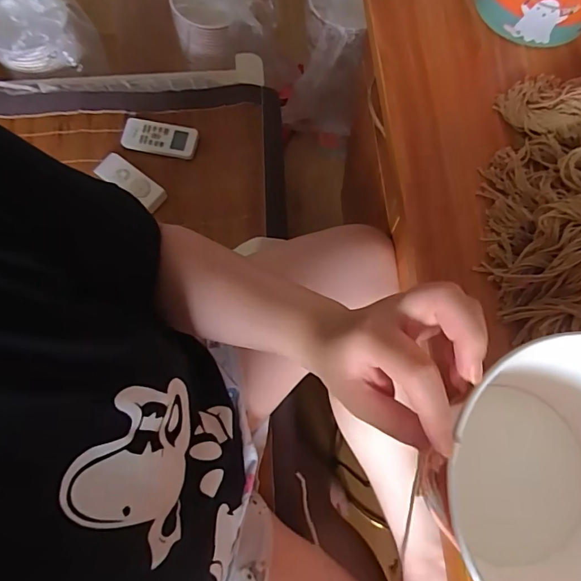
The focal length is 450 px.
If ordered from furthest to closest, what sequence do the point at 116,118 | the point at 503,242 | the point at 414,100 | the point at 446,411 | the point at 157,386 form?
the point at 116,118 > the point at 414,100 > the point at 503,242 > the point at 157,386 > the point at 446,411

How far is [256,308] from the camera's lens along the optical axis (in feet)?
1.164

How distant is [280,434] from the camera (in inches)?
30.99

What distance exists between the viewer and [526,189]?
1.323 ft

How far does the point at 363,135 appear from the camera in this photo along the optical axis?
98.0 centimetres

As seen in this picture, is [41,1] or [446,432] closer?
[446,432]

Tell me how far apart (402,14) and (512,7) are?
0.108m

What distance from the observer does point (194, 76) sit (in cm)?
85.3

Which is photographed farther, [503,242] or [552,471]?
[503,242]

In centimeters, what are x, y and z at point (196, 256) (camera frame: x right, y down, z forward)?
(-8.3, -3.0, 40.1)

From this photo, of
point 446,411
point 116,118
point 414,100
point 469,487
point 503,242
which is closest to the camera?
point 446,411

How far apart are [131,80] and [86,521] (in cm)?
79.1

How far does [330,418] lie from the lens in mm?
1020

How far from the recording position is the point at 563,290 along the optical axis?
1.131 ft

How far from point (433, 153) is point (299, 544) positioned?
0.507 m

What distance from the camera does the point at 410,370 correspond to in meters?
0.224

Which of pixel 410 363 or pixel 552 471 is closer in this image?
pixel 410 363

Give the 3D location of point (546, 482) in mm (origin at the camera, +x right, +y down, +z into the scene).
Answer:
(197, 148, 334)

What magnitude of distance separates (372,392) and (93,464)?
0.573ft

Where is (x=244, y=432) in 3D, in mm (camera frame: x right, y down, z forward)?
(-58, 180, 570)

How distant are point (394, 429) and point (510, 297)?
0.196m

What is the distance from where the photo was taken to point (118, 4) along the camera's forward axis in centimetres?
135.5

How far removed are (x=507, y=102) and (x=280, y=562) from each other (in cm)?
58.0
